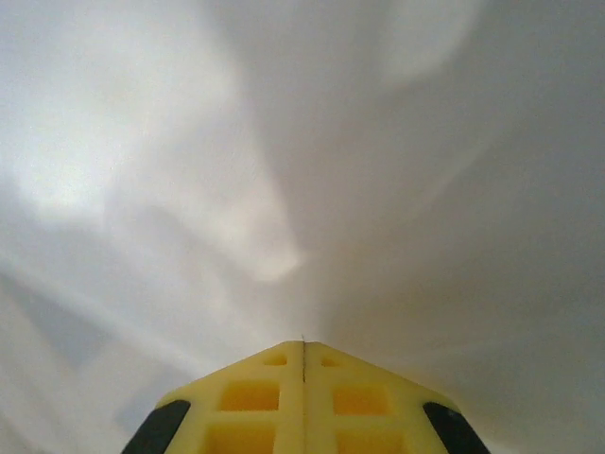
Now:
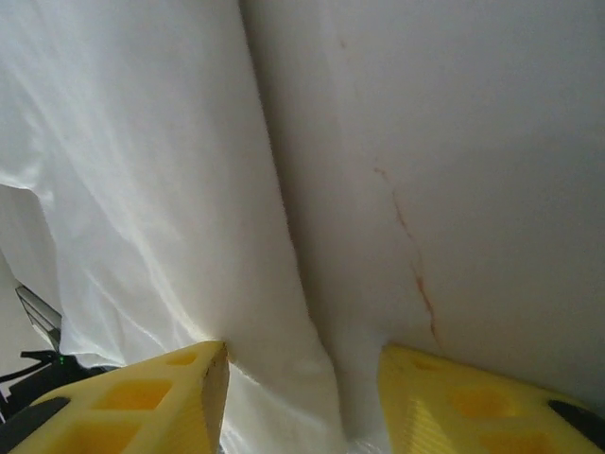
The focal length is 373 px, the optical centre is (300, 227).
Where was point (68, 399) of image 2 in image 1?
on the gripper
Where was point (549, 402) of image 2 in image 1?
on the gripper
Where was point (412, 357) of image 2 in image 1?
on the gripper
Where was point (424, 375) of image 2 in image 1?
on the gripper
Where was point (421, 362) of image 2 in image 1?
on the gripper
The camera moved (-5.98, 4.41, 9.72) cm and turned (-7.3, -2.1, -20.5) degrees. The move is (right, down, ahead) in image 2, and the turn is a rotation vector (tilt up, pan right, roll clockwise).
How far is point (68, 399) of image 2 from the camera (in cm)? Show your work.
Match in image 1: it moves with the camera, so can't triangulate
Depth by eye ≈ 6.4 cm
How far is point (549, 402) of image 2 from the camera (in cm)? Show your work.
Match in image 1: it moves with the camera, so can't triangulate
Depth by eye ≈ 6.4 cm
